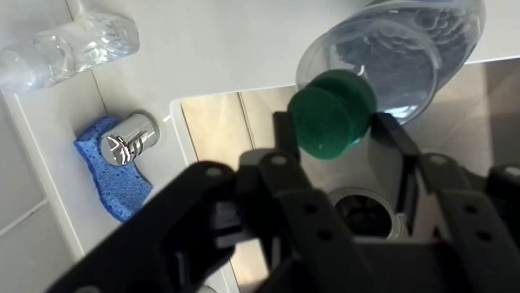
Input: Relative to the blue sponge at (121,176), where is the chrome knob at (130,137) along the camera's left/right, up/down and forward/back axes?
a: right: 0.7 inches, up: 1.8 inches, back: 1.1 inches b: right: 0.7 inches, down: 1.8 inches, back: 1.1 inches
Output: a
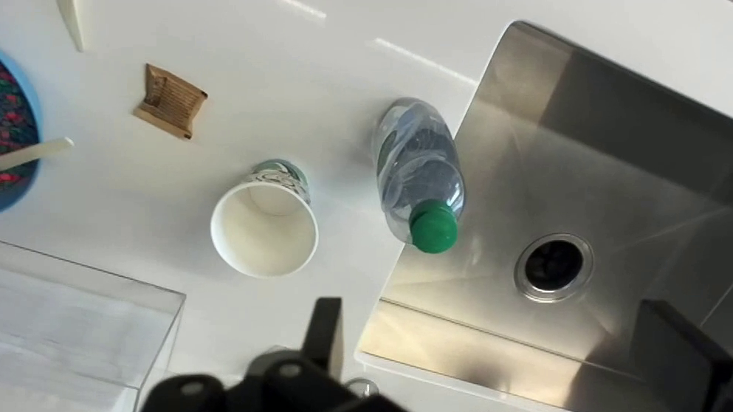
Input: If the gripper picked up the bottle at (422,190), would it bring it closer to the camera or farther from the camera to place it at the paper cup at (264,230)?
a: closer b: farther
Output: b
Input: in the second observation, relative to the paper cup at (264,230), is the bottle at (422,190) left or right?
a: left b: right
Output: b
